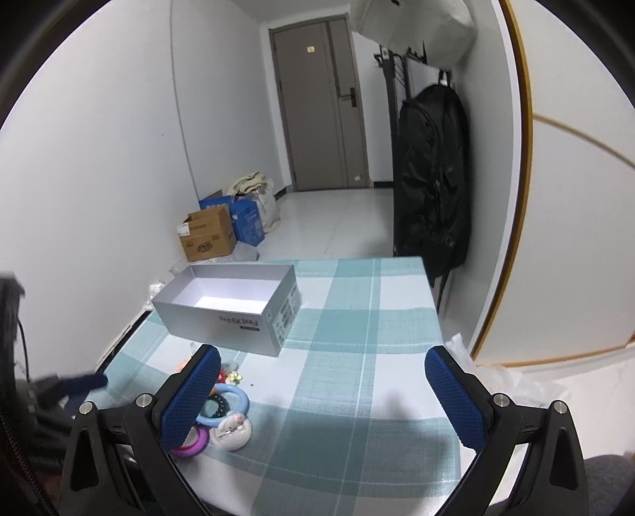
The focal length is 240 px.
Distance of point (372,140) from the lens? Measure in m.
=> 2.129 m
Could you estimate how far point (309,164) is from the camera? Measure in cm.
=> 241.8 cm
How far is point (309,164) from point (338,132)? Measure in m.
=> 0.472 m
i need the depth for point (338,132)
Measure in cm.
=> 215.7 cm
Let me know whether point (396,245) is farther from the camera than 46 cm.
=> yep
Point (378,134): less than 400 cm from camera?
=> yep
